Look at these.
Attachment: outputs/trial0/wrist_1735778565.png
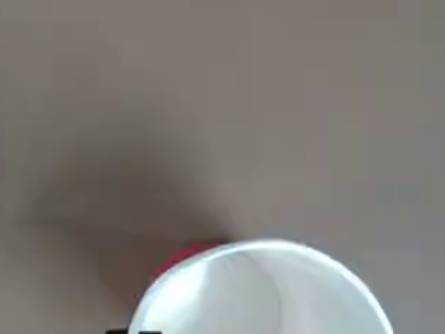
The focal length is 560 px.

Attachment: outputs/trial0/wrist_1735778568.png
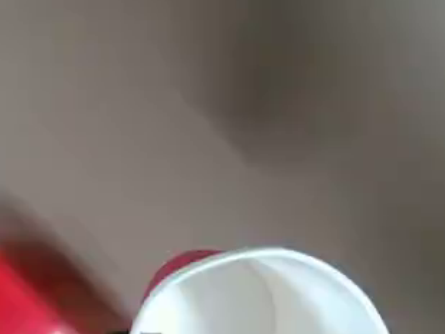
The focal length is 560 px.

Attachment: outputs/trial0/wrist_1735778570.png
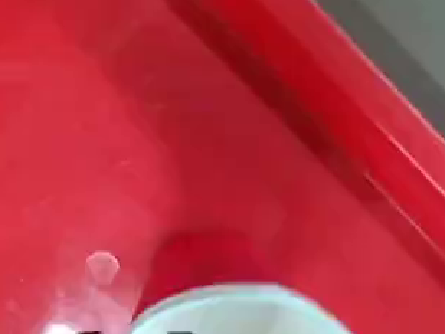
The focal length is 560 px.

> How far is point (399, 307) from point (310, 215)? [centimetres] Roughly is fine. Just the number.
5
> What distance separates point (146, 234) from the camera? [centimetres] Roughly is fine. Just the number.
23
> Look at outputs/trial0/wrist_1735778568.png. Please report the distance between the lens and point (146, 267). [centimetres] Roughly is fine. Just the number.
33
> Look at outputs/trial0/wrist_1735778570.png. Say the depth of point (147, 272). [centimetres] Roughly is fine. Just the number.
23
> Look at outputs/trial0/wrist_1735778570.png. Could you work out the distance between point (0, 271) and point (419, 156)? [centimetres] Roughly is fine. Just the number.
17
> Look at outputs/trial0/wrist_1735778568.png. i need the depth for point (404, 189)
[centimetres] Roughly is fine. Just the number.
33
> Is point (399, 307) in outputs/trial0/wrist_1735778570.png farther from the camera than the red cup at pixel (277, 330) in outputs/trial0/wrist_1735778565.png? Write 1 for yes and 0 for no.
1
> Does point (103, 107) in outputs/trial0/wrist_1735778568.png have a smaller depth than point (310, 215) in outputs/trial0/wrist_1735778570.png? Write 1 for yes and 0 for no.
0
